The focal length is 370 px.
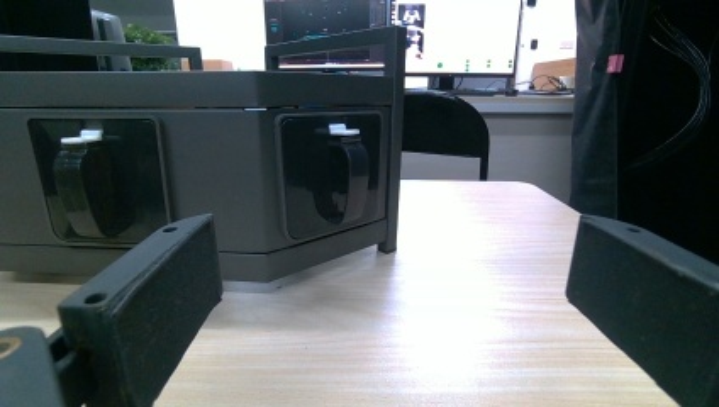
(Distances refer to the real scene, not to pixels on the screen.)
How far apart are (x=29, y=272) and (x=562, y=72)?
7.372 feet

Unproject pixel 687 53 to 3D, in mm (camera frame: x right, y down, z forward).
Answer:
(971, -444, 1085)

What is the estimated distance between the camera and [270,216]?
7.29 inches

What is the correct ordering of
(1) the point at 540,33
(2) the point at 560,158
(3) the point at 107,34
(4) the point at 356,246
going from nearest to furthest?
(4) the point at 356,246
(2) the point at 560,158
(3) the point at 107,34
(1) the point at 540,33

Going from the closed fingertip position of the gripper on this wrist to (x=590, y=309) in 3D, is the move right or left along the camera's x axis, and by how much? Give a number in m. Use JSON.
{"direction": "right", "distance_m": 0.049}

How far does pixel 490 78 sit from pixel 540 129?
0.38 m

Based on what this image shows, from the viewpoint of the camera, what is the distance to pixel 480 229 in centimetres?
31.1

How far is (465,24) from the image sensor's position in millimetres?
1713

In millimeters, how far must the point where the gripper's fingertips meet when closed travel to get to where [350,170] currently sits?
79

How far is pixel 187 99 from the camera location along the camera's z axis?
0.17 m

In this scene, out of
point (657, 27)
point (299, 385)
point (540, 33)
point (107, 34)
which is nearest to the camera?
point (299, 385)

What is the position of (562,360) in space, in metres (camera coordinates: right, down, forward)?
(0.085, 0.066, 0.154)

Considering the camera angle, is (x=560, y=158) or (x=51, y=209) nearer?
(x=51, y=209)

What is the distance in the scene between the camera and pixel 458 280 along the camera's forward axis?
0.730 feet

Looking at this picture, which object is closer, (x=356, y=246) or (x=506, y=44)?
(x=356, y=246)

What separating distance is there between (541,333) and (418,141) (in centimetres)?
92.1

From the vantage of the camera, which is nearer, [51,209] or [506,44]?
[51,209]

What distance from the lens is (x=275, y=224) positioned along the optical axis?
0.618 feet

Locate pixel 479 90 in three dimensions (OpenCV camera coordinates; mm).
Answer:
(578, -542, 1769)

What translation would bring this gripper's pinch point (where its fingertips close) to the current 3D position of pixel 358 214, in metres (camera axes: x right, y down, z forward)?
(-0.009, -0.001, 0.089)

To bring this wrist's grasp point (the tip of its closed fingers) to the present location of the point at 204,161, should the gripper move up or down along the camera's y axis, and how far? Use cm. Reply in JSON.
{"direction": "up", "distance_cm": 2.7}

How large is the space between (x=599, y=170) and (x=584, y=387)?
1.33 meters

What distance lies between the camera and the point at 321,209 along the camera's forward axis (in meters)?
0.20

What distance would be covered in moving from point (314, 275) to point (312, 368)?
0.273ft

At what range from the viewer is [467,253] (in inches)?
10.35

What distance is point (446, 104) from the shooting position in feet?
3.15

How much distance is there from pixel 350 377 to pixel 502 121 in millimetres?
1645
